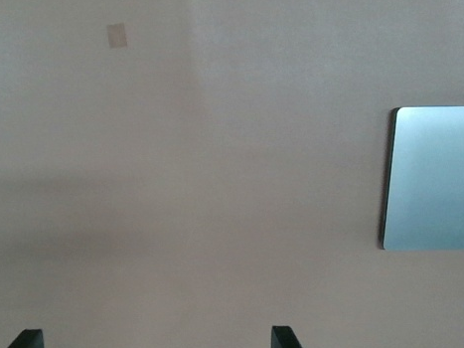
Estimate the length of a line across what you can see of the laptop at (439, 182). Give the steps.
True size ≈ 20.9 cm
Opposite edges: (439, 106), (439, 249)
Apparent size = 249 - 106 = 143 px
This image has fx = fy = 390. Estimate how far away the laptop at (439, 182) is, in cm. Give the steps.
Depth = focal length × true size / apparent size = 390 × 20.9 / 143 = 57.0 cm
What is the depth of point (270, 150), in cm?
54.1
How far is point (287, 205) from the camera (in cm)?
55.8
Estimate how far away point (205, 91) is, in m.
0.522
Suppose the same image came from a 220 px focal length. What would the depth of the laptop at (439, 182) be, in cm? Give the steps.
Depth = focal length × true size / apparent size = 220 × 20.9 / 143 = 32.2 cm
